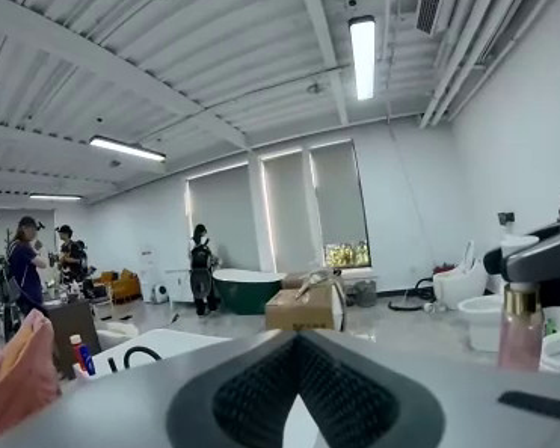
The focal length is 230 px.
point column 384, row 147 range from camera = 326.6 cm
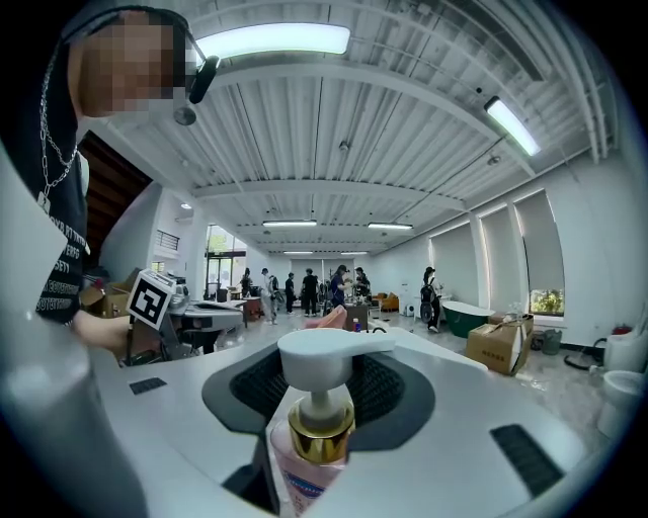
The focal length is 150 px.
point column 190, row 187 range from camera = 199.5 cm
